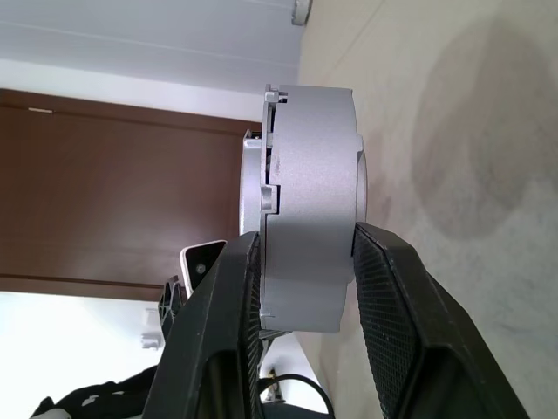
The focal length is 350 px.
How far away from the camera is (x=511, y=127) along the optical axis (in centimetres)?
14.6

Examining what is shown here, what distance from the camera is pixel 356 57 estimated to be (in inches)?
15.01

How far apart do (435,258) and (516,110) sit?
0.282 ft

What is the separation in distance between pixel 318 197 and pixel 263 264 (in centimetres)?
2.5

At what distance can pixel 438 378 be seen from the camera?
0.059 metres

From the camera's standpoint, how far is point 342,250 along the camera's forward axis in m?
0.099

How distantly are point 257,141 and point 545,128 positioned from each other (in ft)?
0.365

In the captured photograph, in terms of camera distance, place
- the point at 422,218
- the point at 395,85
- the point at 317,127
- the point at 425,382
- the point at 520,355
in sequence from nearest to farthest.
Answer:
1. the point at 425,382
2. the point at 317,127
3. the point at 520,355
4. the point at 422,218
5. the point at 395,85

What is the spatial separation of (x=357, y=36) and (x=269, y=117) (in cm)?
33.5

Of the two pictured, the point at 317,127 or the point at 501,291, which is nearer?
the point at 317,127

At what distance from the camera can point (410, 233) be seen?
22.4cm

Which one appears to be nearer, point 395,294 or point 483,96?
point 395,294

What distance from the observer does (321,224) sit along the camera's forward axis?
0.096m

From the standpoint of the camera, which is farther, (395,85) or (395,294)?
(395,85)

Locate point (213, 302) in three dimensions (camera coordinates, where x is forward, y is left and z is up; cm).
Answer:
(6.6, 1.2, -1.8)

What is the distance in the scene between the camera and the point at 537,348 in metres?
0.122

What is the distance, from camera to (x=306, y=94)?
0.377 ft

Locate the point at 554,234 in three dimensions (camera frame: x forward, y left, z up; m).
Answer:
(0.120, -0.099, -0.009)

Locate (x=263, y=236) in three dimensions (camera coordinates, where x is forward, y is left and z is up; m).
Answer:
(0.097, 0.003, -0.008)

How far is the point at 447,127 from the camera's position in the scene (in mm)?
194

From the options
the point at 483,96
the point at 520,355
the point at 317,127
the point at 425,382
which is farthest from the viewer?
the point at 483,96

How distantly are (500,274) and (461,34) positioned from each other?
0.440 ft

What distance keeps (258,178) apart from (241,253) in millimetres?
30
